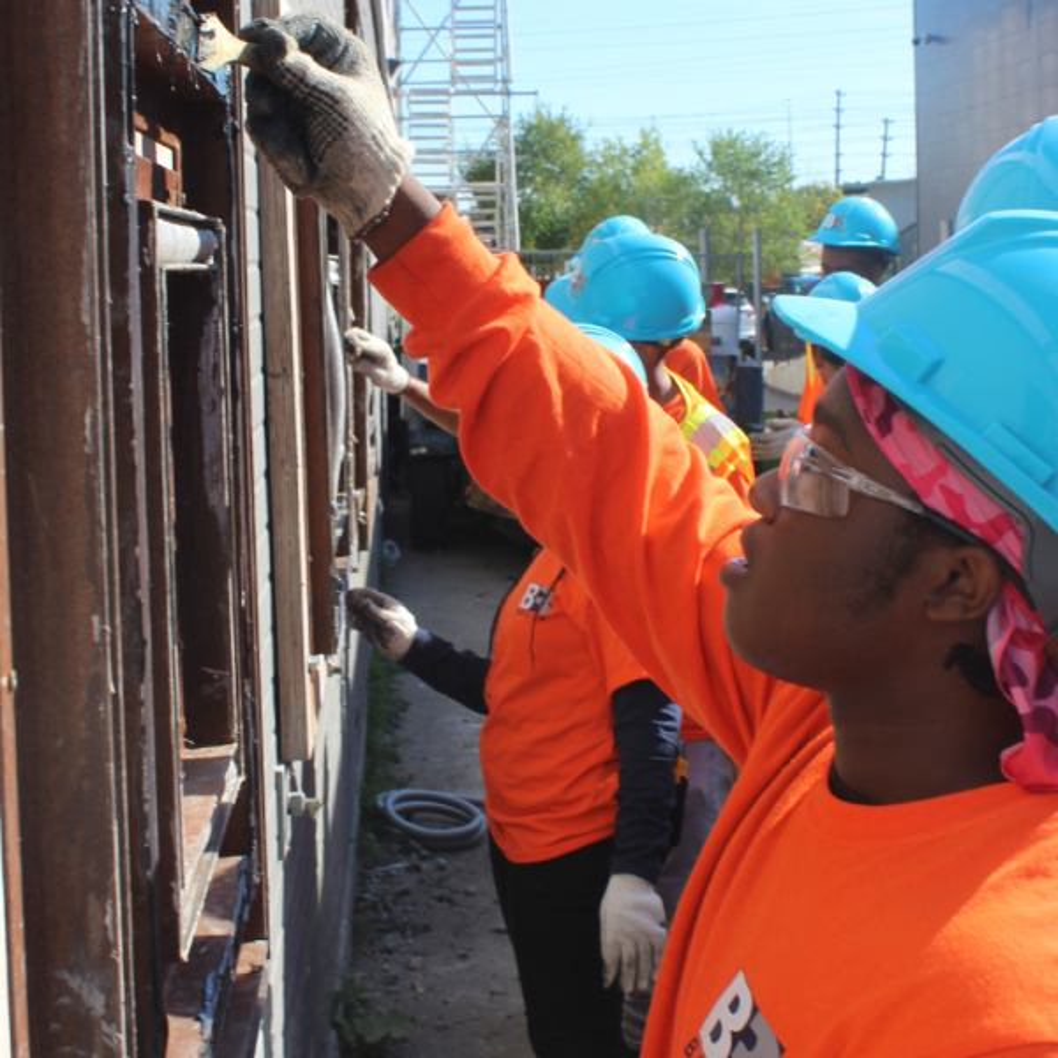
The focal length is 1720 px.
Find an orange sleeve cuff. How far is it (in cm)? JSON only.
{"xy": [434, 274], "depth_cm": 122.1}
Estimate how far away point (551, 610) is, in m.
1.786
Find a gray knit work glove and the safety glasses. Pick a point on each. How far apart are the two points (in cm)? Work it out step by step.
Gray knit work glove: at (325, 117), depth ≈ 114.4 cm
Safety glasses: at (840, 480), depth ≈ 107.6 cm
Gap in the image plane ≈ 41.1 cm
Depth gap = 114.4 - 107.6 = 6.8 cm
Total distance = √(gap in the image plane² + depth gap²) = √(41.1² + 6.8²) = 41.7 cm
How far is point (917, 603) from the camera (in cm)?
105.7
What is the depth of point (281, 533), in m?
1.582
